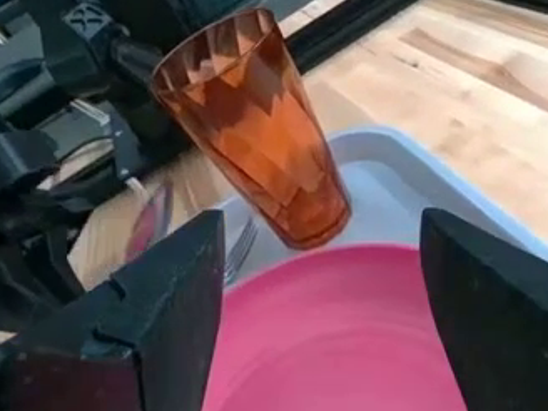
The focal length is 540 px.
The forward offset of the cup at (228, 87) from the gripper's fingertips along the tool axis is twenty centimetres.
The gripper's vertical error to the fork at (239, 253), expressed in its own frame, is eighteen centimetres down.
To line up with the fork at (239, 253), the gripper must shift left.
